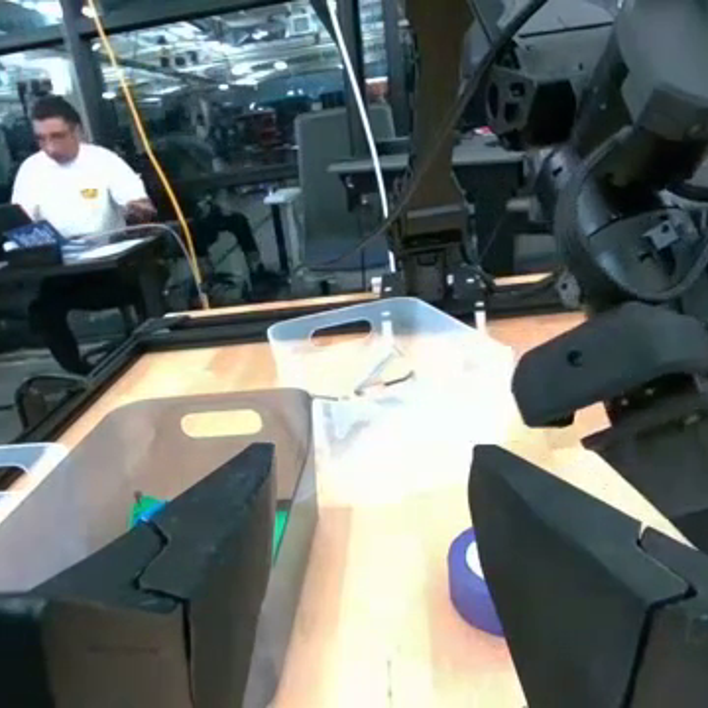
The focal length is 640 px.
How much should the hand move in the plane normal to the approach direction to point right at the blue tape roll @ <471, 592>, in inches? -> It's 2.7 in to the right and 6.4 in down.
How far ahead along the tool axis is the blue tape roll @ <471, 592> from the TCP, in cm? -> It's 16.3 cm.
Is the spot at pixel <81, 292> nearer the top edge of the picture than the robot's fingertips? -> Yes.
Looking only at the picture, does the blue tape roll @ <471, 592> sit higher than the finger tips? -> No.
